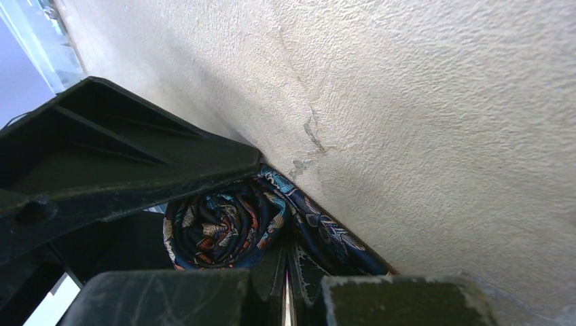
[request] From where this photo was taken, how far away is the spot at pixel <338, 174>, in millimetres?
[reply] 103 mm.
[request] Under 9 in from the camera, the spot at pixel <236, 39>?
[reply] Yes.
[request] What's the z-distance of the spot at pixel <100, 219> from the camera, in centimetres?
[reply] 10.3 cm.
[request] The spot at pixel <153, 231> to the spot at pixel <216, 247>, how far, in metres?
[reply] 0.068 m.
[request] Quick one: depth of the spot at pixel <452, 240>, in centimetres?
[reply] 8.0 cm.
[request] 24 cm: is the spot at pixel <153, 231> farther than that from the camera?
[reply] No.
